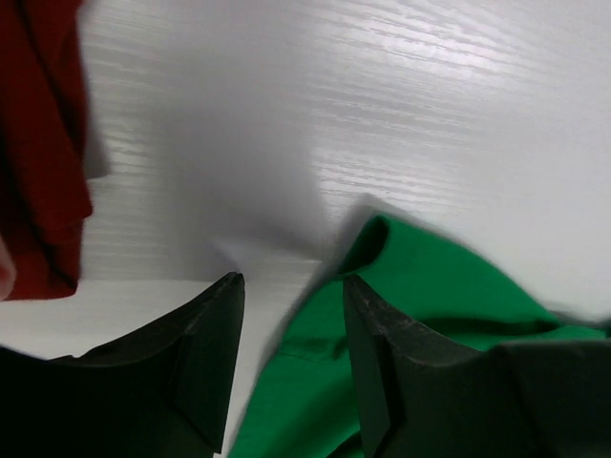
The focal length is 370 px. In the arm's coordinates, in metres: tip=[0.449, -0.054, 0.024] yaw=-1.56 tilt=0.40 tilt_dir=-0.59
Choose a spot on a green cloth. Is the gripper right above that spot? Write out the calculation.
Green cloth: pixel (302, 414)
Going straight down, the gripper lands at: (291, 270)
Offset right in the image ≈ 0.002 m
Offset up in the image ≈ -0.099 m
Image right, in the arm's axes = (cos(yaw), sin(yaw)) = (cos(-1.56), sin(-1.56)) = (0.011, -1.000)
Image up, in the arm's axes = (-sin(yaw), cos(yaw)) = (1.000, 0.011)
Move = offset right × image right + offset up × image up = 0.002 × (0.011, -1.000) + (-0.099) × (1.000, 0.011) = (-0.099, -0.003) m
New position = tip + move = (0.449, -0.054) + (-0.099, -0.003) = (0.350, -0.057) m
Distance to move = √((-0.099)² + (-0.003)²) = 0.099 m
Lined up (within 0.02 m)? 0.099 ≥ 0.02, so no
